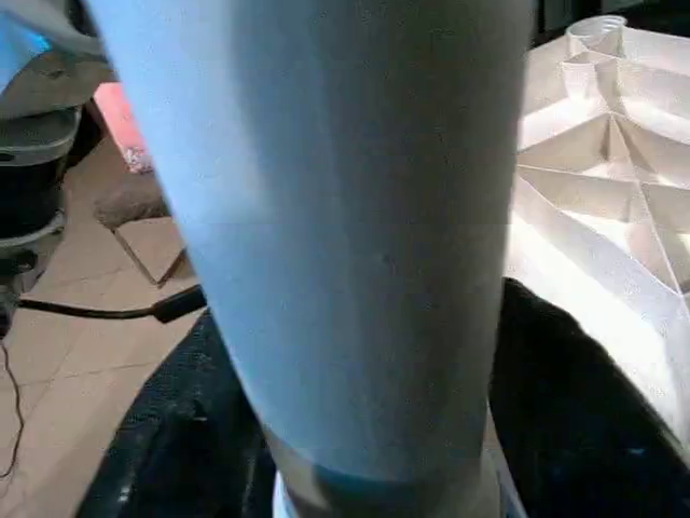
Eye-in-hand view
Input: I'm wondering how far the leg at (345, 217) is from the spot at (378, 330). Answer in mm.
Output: Approximately 15 mm.
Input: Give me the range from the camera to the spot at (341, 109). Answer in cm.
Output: Approximately 4.0 cm.
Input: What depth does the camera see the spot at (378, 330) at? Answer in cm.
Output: Approximately 5.2 cm.
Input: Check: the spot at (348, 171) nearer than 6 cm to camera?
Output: Yes.
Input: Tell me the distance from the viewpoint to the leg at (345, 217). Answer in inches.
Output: Approximately 1.8 in.
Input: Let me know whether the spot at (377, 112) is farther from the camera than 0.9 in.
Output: Yes.
